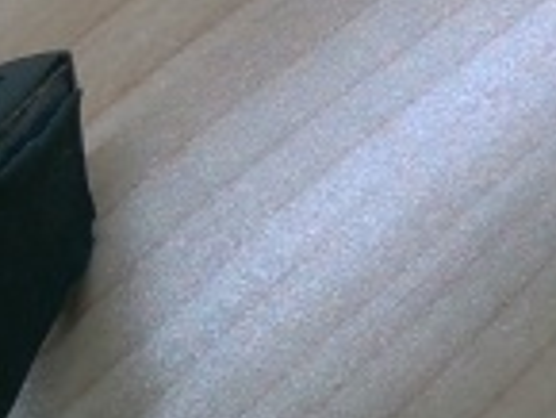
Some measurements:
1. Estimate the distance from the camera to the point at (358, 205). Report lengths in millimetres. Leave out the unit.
106
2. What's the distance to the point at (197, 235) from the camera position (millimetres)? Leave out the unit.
106
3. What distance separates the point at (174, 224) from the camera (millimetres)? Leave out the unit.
107
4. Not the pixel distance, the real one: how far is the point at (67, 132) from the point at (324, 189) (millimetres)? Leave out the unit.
34
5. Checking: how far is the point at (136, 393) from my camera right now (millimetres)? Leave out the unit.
101
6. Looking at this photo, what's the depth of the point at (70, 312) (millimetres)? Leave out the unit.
104
